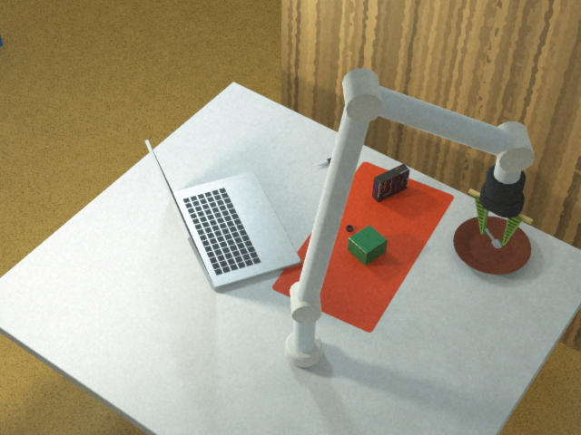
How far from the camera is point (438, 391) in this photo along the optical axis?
2.07 metres

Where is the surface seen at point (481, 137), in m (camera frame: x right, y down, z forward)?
(0.324, -0.136, 1.644)

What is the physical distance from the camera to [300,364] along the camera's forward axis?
2.10 meters

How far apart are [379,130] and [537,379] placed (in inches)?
34.68

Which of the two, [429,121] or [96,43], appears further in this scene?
[96,43]

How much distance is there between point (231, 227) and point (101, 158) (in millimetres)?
1285

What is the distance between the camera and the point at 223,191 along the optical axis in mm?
2442

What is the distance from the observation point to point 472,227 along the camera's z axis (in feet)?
7.79

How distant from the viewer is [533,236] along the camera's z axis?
7.782 ft

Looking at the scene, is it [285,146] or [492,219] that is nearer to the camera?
[492,219]

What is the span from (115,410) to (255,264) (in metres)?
0.48

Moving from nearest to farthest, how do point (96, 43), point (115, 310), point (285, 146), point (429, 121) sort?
point (429, 121), point (115, 310), point (285, 146), point (96, 43)

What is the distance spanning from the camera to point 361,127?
1613mm

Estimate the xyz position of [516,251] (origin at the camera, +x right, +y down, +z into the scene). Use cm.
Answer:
(54.4, 8.2, 232.9)

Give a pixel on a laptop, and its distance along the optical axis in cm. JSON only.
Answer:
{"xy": [231, 228], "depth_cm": 235.8}

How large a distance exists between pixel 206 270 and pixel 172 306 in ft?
0.40

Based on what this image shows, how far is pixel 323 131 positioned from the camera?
2.62 meters

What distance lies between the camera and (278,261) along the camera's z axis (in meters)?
2.29
